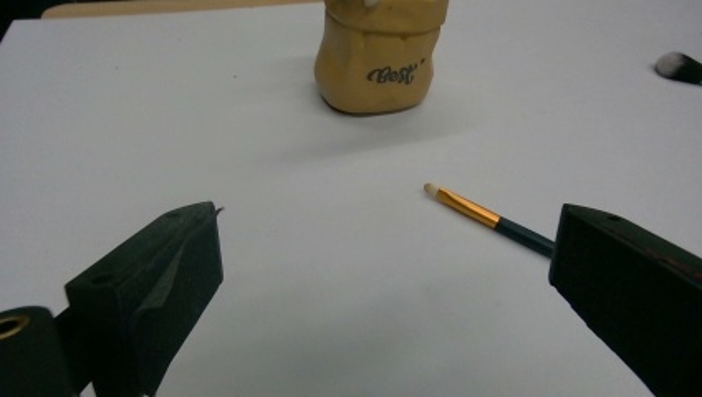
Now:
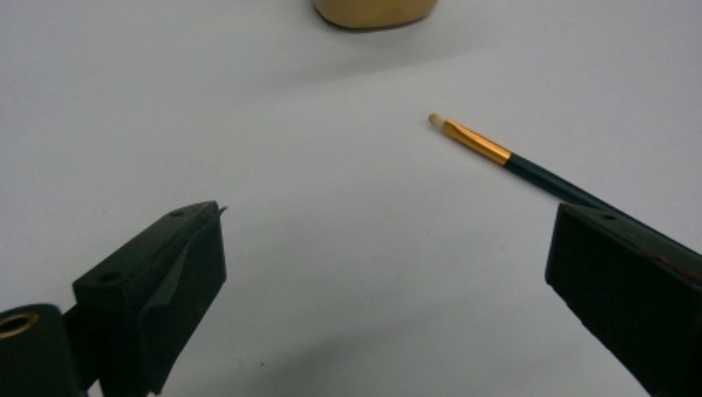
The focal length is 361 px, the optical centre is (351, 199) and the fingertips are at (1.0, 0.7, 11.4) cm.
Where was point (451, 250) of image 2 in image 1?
[449, 306]
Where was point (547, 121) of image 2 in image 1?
[531, 190]
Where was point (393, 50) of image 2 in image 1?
[390, 131]
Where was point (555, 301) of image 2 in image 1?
[554, 358]
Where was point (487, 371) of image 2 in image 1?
out of view
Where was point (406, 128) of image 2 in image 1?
[403, 196]
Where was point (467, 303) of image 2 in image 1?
[467, 356]
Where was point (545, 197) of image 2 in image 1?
[535, 257]
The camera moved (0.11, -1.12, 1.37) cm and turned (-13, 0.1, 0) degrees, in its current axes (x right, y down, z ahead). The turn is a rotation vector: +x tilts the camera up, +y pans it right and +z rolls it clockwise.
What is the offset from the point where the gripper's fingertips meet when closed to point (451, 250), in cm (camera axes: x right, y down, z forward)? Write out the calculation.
Same point in image 1: (449, 306)
Lens distortion: small
With the camera's turn undone = (449, 306) rotated by (13, -0.1, 0) degrees = (444, 221)
Parallax in y = 221 - 250 = -29 px
Pixels from centre = 221 - 199 = 22 px
Depth = (focal length · move down - pixels from centre · move ahead) / parallax = (361 · (-1.12) - 22 · 1.37) / (-29) = (-404.32 - 30.14) / (-29) = -434.46 / (-29) = 15.0 cm
Right of the camera = (x - centre x) · depth / focal length = (451 - 351) · 15.0 / 361 = 4.2 cm
Down from the camera = (y - centre y) · depth / focal length = (250 - 199) · 15.0 / 361 = 2.1 cm
Offset = (right, down, depth) - fingertips = (4.2, 2.1, 15.0) - (1.0, 0.7, 11.4) = (3.2, 1.4, 3.6) cm
Between the fingers? no
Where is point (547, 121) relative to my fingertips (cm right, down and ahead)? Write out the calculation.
Same point in image 1: (531, 190)
Lens distortion: small
With the camera's turn undone = (531, 190) rotated by (13, -0.1, 0) degrees = (536, 106)
Parallax in y = 106 - 121 = -15 px
Pixels from centre = 106 - 199 = -93 px
Depth = (focal length · move down - pixels from centre · move ahead) / parallax = (361 · (-1.12) - (-93) · 1.37) / (-15) = (-404.32 - (-127.41)) / (-15) = -276.91 / (-15) = 18.5 cm
Right of the camera = (x - centre x) · depth / focal length = (547 - 351) · 18.5 / 361 = 10.0 cm
Down from the camera = (y - centre y) · depth / focal length = (121 - 199) · 18.5 / 361 = -4.0 cm
Offset = (right, down, depth) - fingertips = (10.0, -4.0, 18.5) - (1.0, 0.7, 11.4) = (9.0, -4.7, 7.1) cm
Between the fingers? no
